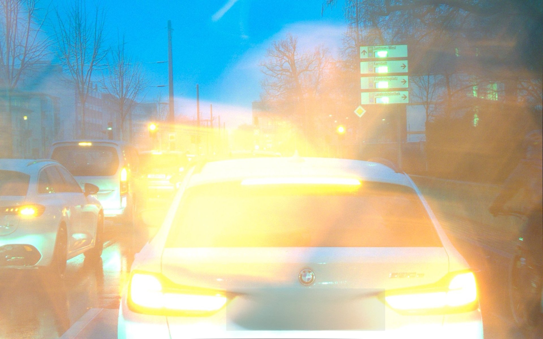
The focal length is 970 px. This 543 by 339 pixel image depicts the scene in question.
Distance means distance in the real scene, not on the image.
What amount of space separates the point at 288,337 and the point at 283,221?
50 cm

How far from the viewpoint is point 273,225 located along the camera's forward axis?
4279 mm

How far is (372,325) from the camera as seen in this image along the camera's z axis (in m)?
4.27

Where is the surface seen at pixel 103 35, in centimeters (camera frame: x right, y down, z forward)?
(-584, -458, 3412)

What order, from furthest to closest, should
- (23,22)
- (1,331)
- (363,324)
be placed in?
1. (23,22)
2. (1,331)
3. (363,324)

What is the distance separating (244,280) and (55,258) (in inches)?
273

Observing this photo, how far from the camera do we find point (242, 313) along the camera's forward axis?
4256mm

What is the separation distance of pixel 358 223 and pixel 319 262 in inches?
9.8

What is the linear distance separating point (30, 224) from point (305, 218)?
22.6ft

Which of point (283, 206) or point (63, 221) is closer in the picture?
point (283, 206)

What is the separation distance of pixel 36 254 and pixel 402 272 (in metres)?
7.06

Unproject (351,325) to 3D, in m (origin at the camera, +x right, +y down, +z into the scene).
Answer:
(0.36, 0.69, 4.21)

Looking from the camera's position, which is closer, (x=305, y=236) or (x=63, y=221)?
(x=305, y=236)

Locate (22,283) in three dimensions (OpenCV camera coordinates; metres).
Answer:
(-2.71, 1.28, 10.62)

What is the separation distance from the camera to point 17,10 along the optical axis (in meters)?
24.3

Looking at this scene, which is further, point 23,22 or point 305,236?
point 23,22

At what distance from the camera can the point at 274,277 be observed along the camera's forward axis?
4248 millimetres

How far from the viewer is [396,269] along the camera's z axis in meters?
4.23

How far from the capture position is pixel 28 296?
417 inches

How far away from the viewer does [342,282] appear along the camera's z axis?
422 centimetres

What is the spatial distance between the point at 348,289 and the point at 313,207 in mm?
392

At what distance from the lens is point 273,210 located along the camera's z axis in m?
4.27

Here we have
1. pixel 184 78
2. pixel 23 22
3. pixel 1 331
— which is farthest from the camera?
pixel 184 78
